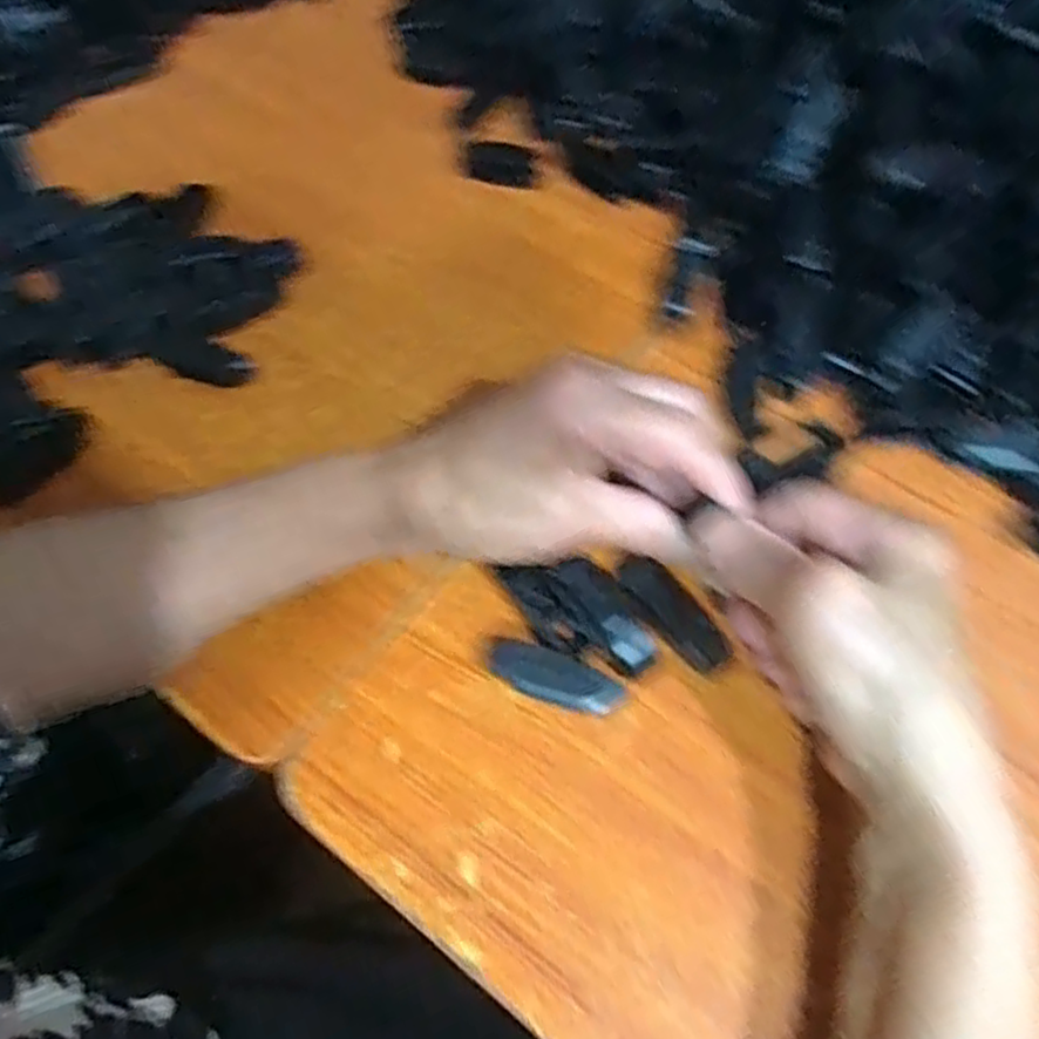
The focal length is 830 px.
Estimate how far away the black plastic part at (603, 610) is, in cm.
33.2
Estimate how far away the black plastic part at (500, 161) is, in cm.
45.1
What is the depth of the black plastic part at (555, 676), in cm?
32.3
